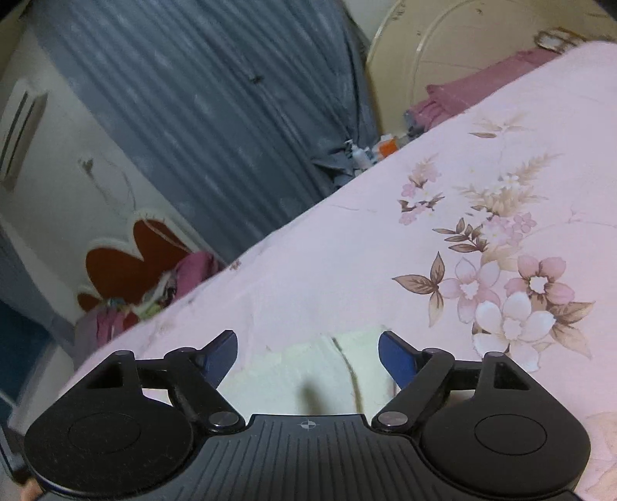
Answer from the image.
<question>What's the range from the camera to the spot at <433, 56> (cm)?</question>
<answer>105.7 centimeters</answer>
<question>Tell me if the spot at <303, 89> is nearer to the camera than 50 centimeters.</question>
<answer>no</answer>
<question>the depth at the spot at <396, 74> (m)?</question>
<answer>1.141 meters</answer>
